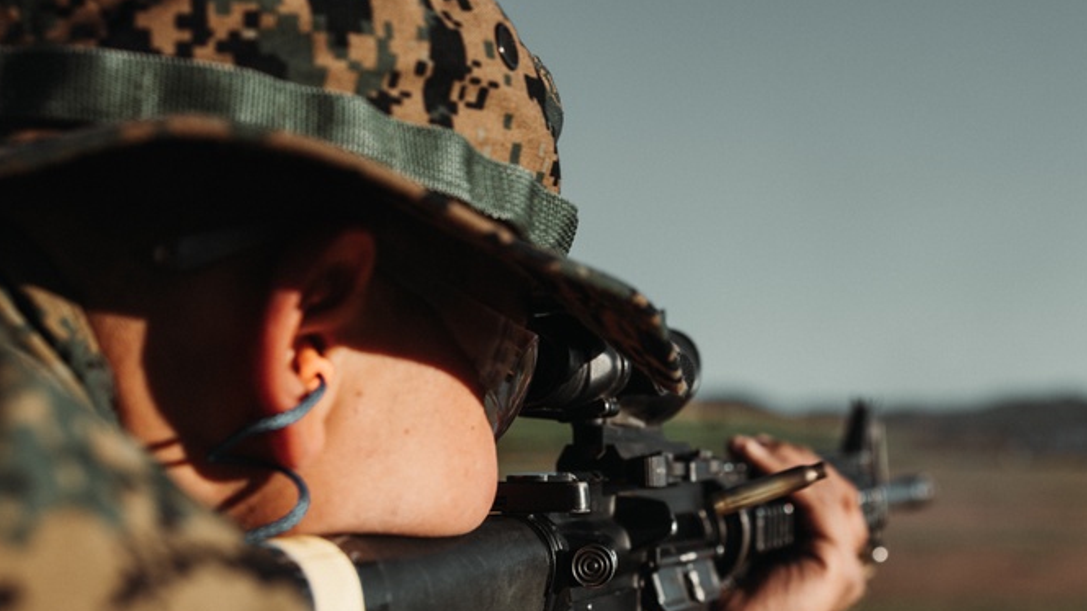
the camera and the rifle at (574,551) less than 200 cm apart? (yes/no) yes
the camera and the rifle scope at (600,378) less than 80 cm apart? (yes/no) no
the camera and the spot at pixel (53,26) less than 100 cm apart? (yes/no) yes
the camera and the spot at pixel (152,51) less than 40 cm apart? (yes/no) no
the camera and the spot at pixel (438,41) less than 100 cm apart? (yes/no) yes
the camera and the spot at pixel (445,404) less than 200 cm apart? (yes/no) yes
